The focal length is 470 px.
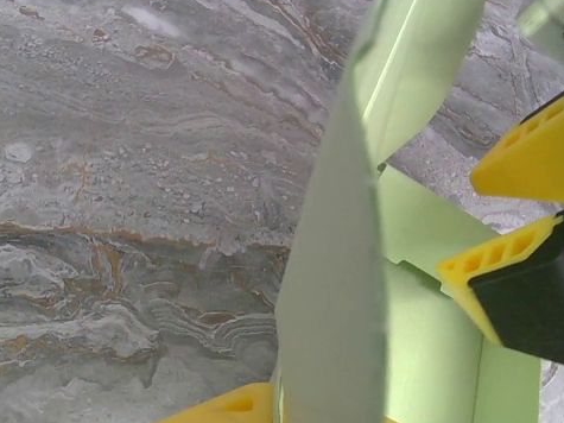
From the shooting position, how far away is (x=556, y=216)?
0.539 feet

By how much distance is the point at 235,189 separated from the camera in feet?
0.808

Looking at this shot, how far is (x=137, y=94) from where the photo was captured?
0.803 ft

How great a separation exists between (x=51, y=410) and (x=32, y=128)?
4.87 inches

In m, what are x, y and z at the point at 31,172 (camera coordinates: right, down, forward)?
(-0.111, -0.017, 0.202)

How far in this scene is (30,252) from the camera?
0.188 metres

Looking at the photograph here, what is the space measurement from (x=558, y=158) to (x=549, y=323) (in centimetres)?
9.4

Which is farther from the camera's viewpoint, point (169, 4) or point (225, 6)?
point (225, 6)

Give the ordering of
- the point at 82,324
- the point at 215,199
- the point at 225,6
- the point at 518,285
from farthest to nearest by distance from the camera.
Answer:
the point at 225,6
the point at 215,199
the point at 82,324
the point at 518,285

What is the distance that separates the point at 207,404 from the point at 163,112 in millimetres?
197

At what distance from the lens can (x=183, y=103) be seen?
25.5cm

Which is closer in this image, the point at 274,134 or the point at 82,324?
the point at 82,324

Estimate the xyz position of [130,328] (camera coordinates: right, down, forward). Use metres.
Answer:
(-0.064, 0.049, 0.192)

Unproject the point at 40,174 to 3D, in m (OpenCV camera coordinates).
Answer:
(-0.107, -0.017, 0.204)

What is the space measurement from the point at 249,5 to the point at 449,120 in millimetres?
169

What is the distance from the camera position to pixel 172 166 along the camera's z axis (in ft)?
0.772

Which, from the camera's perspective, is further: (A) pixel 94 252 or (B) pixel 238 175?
(B) pixel 238 175

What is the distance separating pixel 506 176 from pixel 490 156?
0.014 m

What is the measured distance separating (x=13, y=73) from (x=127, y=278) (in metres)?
0.114

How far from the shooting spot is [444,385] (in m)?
0.229

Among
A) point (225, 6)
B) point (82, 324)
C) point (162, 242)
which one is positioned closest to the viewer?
point (82, 324)

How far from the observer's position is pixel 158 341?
7.69 inches

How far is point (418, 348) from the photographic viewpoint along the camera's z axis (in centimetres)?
23.3
